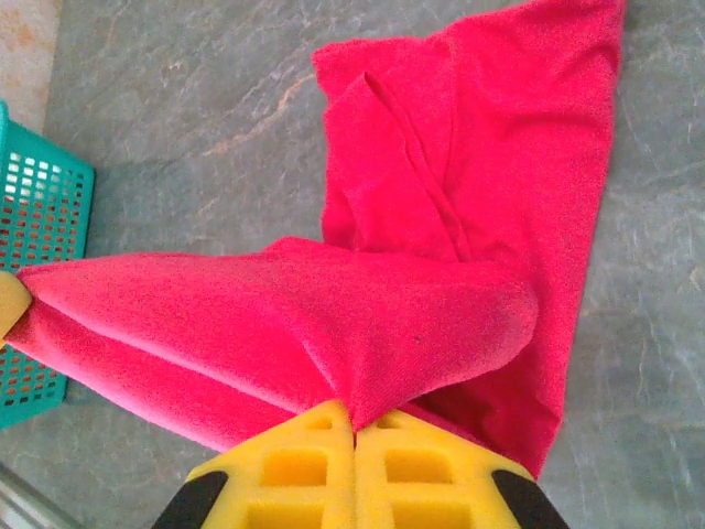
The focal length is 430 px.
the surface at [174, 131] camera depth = 43.0 cm
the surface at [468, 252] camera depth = 24.3 cm
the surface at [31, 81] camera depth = 62.4 cm
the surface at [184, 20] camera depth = 44.1 cm
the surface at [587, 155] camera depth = 21.9 cm
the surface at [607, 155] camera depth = 21.8 cm
